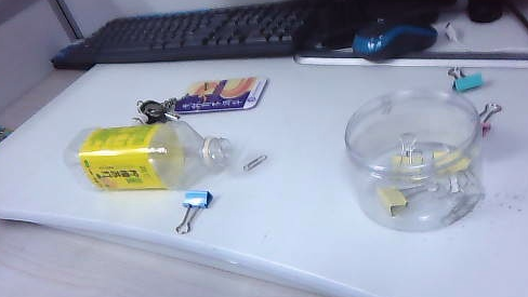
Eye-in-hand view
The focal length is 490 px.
[request] Between the keyboard located at (271, 29) and the blue mouse located at (381, 40), which is at greater depth?
[reply] keyboard
[request] how wide would u say the blue mouse located at (381, 40) is
[centimetres] Digits only.
[reply] 3.9
[request] Longest side of the blue mouse located at (381, 40) — how long (centimetres)? Digits only.
[reply] 9.2
